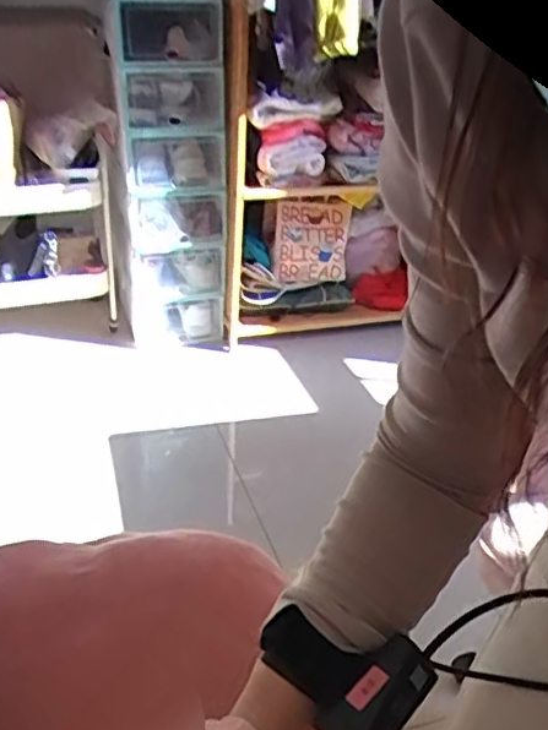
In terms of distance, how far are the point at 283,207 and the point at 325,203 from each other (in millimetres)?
110

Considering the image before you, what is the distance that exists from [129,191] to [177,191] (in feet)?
0.372

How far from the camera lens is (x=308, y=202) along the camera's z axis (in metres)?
1.915

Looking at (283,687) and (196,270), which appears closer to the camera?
(283,687)

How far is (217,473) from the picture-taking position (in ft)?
6.681

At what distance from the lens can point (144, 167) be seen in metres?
1.686

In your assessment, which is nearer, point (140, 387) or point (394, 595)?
point (394, 595)

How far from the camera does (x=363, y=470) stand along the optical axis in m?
0.459

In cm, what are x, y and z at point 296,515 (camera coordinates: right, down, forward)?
(5.1, 34.5, 171.6)

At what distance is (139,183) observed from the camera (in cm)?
170.2

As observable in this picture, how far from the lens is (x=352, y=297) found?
1.973 meters

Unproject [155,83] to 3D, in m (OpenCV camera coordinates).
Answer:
(-0.269, -0.636, 1.708)

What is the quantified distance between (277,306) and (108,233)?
1.464 ft

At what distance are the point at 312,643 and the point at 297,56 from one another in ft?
4.407

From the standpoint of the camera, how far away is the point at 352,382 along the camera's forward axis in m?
1.781

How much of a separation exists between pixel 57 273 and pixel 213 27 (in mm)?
658

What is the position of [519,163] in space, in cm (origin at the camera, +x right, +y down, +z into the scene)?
(9.1, -7.4, 28.0)

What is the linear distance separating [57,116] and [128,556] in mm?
1313

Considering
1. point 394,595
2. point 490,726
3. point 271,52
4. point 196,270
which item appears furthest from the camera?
point 196,270

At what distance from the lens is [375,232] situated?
6.475ft

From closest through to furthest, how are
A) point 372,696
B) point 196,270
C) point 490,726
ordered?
point 372,696 → point 490,726 → point 196,270

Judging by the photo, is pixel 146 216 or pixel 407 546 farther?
pixel 146 216

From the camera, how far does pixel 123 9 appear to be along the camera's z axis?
5.202 feet
